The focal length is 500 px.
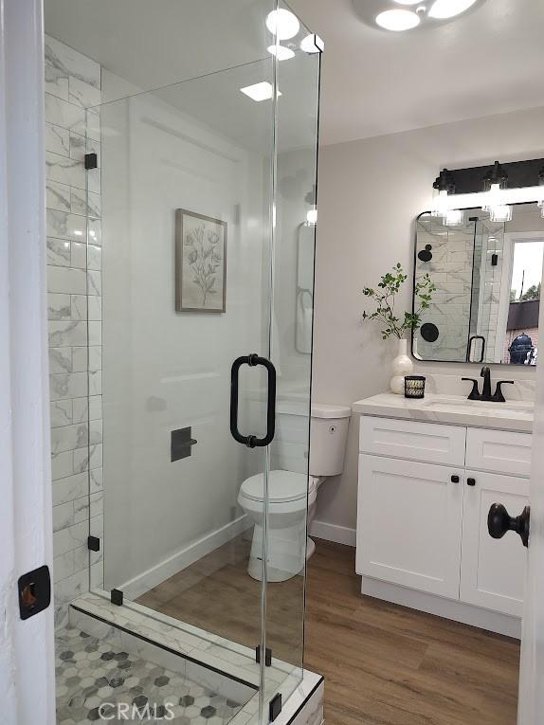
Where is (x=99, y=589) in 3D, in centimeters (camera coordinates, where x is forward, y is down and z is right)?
(187, 84, -64)

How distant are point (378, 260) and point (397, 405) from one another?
3.19ft

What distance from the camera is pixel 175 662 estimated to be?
160 cm

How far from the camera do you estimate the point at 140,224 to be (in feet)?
6.01

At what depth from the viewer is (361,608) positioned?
2400 millimetres

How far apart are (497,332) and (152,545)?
197cm

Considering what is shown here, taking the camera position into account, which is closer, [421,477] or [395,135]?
[421,477]

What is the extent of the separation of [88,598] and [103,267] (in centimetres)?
118

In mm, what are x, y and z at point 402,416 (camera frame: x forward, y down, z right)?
(2363, 253, 610)

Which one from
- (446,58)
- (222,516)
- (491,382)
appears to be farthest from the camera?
(491,382)

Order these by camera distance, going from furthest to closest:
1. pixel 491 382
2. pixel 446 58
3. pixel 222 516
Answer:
pixel 491 382 > pixel 446 58 > pixel 222 516

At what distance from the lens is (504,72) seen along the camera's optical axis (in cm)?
216

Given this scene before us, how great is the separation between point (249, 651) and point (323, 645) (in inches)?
26.1

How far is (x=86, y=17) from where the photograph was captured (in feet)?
5.29

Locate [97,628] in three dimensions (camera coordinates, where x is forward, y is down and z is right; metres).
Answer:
(1.69, 0.89, -0.59)

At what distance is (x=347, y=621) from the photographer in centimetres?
229

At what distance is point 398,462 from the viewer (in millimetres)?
2389

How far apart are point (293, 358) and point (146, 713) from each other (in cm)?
114

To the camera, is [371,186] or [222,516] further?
[371,186]

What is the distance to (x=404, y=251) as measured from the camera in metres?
2.87

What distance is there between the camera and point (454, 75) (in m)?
2.20

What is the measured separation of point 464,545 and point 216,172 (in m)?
1.86
